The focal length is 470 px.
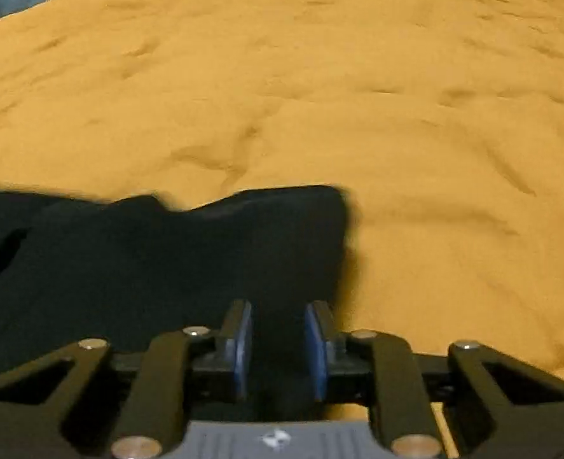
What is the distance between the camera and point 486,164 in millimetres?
355

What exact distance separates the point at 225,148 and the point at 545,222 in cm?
26.4

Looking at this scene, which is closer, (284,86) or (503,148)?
(503,148)

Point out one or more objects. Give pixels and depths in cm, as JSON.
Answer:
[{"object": "bedspread", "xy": [411, 102], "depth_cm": 46.1}]

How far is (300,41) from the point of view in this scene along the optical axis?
2.148ft

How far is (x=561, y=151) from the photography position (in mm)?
358

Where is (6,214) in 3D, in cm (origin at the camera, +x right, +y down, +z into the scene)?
(-21.7, -0.9, 33.5)

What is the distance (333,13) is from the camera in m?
0.796

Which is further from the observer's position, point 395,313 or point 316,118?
point 316,118

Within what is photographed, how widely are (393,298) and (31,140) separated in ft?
1.345

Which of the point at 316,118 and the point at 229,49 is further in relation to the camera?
the point at 229,49

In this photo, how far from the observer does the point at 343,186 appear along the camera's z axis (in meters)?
0.349

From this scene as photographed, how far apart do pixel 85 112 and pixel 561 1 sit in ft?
3.468

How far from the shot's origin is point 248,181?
14.38 inches

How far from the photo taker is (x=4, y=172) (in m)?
0.413

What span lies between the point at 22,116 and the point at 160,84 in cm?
17.8

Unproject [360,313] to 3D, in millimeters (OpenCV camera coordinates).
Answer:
(42, 45, 252)

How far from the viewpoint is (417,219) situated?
0.311 metres
